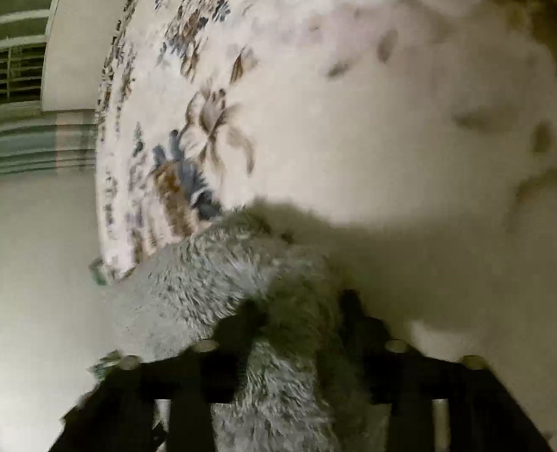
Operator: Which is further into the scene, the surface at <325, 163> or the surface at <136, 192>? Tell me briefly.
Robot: The surface at <136, 192> is further away.
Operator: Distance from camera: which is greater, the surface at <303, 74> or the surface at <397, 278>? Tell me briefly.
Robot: The farther one is the surface at <303, 74>.
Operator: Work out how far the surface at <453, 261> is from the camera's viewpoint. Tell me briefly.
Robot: About 3.2 in from the camera.
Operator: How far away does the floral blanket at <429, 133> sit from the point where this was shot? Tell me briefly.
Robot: 3.3 in, roughly.
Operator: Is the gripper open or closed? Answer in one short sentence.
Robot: The gripper looks open, with its two dark fingers apart.
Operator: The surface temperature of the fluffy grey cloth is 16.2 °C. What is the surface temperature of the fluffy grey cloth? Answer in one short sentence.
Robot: The surface temperature of the fluffy grey cloth is 16.2 °C.
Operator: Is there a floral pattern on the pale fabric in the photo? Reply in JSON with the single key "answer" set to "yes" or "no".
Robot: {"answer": "yes"}
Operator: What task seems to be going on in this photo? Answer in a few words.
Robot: Handling a cloth on a bed.
